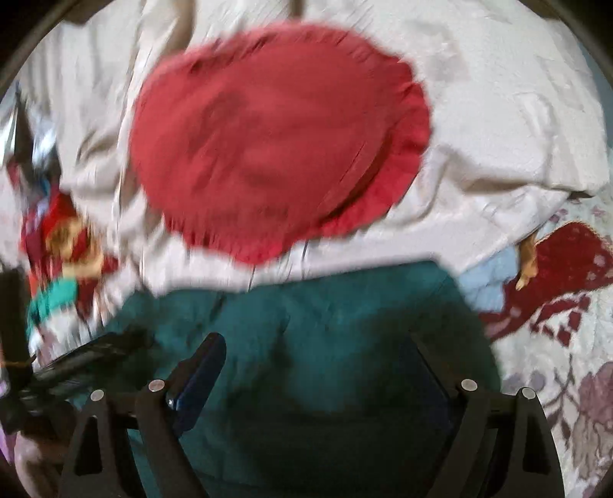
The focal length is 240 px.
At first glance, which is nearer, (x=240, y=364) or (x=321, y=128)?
(x=240, y=364)

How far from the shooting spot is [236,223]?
0.291m

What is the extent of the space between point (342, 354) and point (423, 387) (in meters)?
0.084

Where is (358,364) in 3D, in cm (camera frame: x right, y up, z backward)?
(3.4, -6.4, -15.0)

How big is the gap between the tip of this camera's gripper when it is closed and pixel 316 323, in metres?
0.053

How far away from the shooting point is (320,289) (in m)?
0.199

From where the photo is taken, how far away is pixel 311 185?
261mm

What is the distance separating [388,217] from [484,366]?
224mm

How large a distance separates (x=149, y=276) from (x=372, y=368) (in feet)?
1.345

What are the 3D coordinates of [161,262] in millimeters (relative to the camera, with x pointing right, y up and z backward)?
(-268, 13, -373)

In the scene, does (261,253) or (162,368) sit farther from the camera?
(261,253)

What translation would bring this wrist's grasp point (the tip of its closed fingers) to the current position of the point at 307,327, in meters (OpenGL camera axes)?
(-0.001, -0.008, -0.052)

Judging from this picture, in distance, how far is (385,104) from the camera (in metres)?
0.212

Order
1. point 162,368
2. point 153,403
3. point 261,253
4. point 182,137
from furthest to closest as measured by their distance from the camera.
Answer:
point 261,253 > point 182,137 > point 162,368 > point 153,403

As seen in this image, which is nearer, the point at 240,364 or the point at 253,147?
the point at 240,364

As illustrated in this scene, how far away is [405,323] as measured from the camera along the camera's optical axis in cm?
16.2

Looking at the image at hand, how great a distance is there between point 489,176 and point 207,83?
1.169ft

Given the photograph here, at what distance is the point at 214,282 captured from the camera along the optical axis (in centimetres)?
33.3

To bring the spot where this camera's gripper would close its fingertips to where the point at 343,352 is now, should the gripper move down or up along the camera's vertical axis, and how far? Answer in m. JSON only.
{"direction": "down", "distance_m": 0.022}

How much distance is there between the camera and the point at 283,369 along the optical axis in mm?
162

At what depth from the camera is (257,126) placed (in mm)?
221

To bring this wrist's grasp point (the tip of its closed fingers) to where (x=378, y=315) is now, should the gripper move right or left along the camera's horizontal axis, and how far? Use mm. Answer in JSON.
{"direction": "right", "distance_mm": 52}

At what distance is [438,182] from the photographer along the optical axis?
0.264 m

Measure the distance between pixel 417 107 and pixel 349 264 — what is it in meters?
0.224

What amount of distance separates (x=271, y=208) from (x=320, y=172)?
0.072 metres

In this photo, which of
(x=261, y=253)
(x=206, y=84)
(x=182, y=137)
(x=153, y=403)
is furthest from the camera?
(x=261, y=253)

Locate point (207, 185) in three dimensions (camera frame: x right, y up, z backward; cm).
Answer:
(-12.3, 10.4, -25.9)
